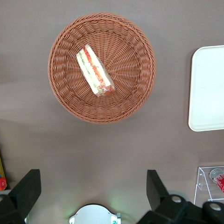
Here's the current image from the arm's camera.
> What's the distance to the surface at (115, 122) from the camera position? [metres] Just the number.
0.536
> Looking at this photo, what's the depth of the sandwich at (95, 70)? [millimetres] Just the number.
450
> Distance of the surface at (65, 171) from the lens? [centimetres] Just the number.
64.4
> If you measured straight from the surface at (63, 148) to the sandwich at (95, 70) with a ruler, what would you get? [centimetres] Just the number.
30.9
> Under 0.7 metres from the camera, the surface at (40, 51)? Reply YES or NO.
YES
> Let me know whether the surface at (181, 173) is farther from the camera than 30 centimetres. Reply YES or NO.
YES
